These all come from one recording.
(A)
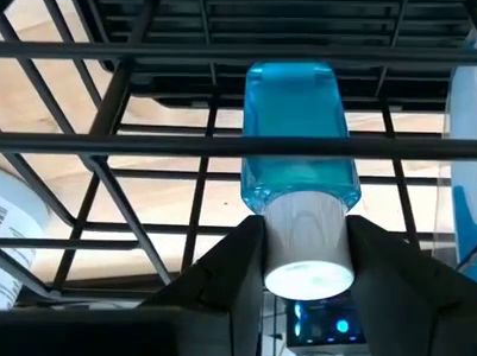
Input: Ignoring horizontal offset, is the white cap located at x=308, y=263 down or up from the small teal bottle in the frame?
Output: down
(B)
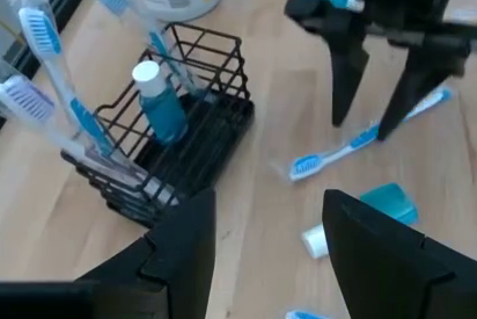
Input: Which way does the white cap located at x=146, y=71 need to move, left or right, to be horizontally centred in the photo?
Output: right
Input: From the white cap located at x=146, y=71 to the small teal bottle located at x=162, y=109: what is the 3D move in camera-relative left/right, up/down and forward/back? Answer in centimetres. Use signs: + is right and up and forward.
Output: (0.8, -2.9, 2.6)
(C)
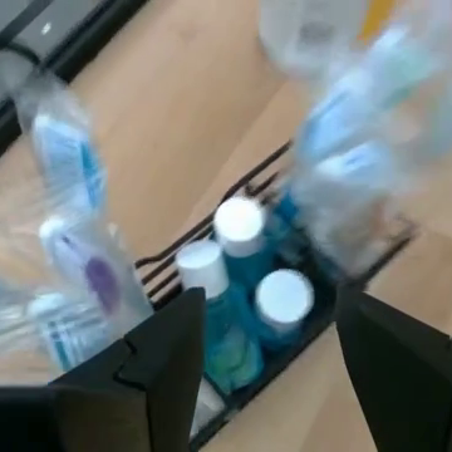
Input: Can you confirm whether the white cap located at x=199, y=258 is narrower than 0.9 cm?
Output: No
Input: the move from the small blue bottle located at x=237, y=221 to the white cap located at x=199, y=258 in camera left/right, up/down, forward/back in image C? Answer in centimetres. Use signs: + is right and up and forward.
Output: (-1.8, -1.7, 0.7)
